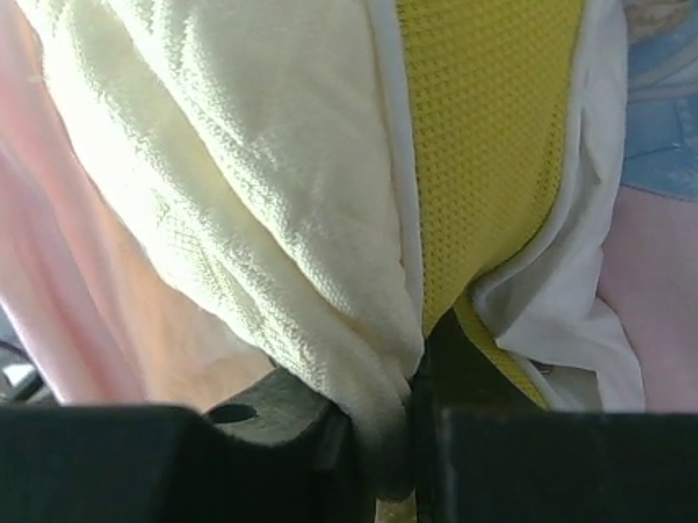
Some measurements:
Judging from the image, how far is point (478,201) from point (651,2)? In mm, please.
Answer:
approx. 51mm
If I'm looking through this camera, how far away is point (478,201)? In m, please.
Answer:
approx. 0.104m
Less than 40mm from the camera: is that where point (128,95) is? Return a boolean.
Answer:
false
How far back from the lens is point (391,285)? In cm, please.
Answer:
approx. 9.4cm
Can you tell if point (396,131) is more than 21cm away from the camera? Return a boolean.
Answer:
false
